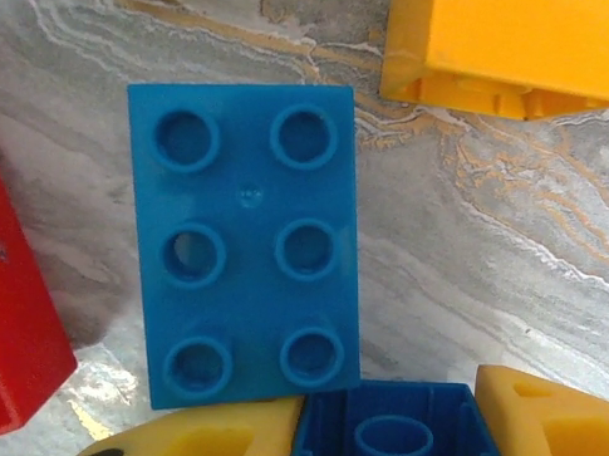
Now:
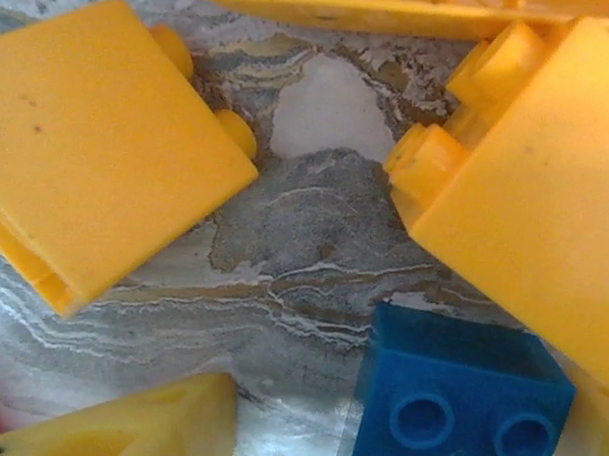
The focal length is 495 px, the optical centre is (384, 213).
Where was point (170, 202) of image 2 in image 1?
out of view
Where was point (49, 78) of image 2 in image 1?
out of view
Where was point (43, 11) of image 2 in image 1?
out of view
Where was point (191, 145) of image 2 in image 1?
out of view
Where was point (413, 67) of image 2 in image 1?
out of view
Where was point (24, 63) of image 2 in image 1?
out of view
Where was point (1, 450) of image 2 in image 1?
on the gripper
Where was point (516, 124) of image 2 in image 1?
out of view
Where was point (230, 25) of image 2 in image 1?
out of view
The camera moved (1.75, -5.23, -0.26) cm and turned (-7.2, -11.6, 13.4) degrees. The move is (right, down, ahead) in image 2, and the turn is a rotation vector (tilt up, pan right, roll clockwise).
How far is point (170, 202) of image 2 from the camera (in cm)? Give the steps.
Match in image 1: out of view, so can't triangulate
Estimated depth ≈ 6.4 cm
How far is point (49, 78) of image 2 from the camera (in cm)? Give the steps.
Match in image 1: out of view, so can't triangulate
Estimated depth ≈ 5.9 cm
